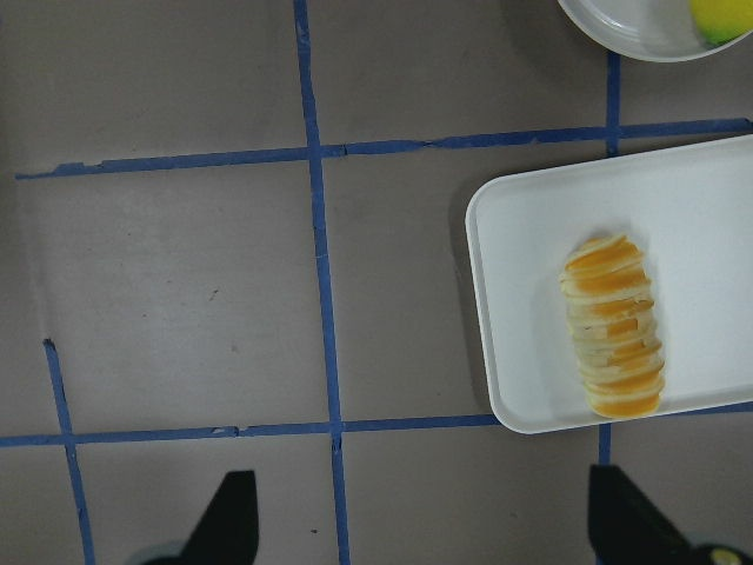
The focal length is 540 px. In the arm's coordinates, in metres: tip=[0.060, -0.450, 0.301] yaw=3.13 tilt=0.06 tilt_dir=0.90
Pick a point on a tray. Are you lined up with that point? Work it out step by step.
Tray: at (530, 341)
Where the gripper would land: (408, 300)
Gap right in the picture ≈ 0.104 m
Gap up in the picture ≈ -0.038 m
Picture right, in the arm's axes = (cos(yaw), sin(yaw)) = (cos(3.13), sin(3.13)) = (-1.000, 0.012)
Picture up, in the arm's axes = (-sin(yaw), cos(yaw)) = (-0.012, -1.000)
Move = gap right × picture right + gap up × picture up = 0.104 × (-1.000, 0.012) + (-0.038) × (-0.012, -1.000) = (-0.104, 0.039) m
New position = tip + move = (0.060, -0.450) + (-0.104, 0.039) = (-0.044, -0.411) m
Length of the move = √((-0.104)² + 0.039²) = 0.111 m
Lined up (within 0.02 m)? 0.111 ≥ 0.02, so no
